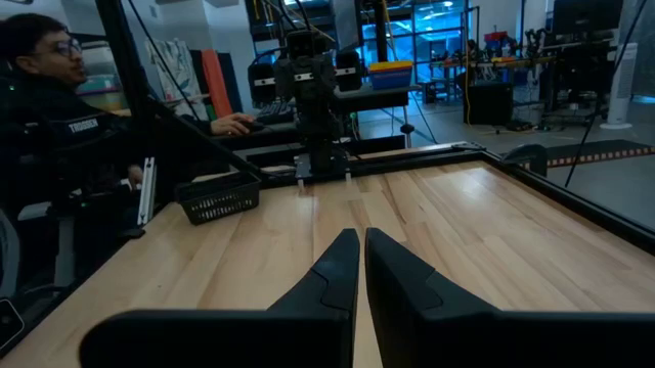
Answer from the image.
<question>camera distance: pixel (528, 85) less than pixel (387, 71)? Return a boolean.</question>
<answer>False</answer>
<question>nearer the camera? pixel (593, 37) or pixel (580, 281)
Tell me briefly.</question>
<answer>Pretty sure it's pixel (580, 281).</answer>
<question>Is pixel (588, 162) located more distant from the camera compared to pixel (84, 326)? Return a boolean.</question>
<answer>True</answer>
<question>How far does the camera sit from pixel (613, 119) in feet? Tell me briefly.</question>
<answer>It's roughly 11.9 feet from the lens.</answer>
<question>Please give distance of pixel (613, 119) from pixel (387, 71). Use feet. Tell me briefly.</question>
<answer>About 12.8 feet.</answer>
